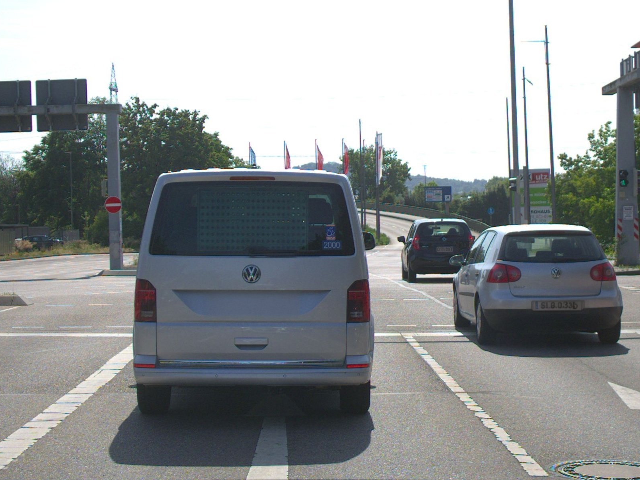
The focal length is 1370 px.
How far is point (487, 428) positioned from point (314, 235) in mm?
1990

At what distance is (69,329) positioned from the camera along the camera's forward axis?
18943 millimetres

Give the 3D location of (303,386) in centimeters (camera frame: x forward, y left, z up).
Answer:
(971, 12, -103)

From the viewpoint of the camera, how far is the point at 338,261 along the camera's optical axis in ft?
32.2

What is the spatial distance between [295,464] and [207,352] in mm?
1392

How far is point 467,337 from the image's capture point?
17.9 m

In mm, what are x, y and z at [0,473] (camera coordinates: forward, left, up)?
(8419, 1964, -1420)

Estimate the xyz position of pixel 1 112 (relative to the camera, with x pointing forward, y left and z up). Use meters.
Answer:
(47.97, 11.17, 4.45)

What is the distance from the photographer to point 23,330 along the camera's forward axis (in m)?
18.7

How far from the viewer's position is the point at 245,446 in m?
9.40

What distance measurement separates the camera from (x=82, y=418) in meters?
10.6

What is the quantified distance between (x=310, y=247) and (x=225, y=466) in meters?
1.91

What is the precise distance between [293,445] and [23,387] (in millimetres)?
4180

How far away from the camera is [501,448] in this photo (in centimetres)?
925

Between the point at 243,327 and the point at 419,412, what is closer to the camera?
the point at 243,327

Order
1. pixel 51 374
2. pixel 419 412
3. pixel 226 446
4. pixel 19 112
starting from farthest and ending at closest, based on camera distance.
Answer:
pixel 19 112 > pixel 51 374 > pixel 419 412 > pixel 226 446

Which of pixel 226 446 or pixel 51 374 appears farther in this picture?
pixel 51 374

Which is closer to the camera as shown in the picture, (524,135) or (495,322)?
(495,322)

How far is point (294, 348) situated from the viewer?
977cm

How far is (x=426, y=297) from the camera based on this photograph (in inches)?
1017

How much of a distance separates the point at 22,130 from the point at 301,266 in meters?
40.5

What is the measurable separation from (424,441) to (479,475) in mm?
1163

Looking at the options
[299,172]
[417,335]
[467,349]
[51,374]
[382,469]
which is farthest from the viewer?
[417,335]
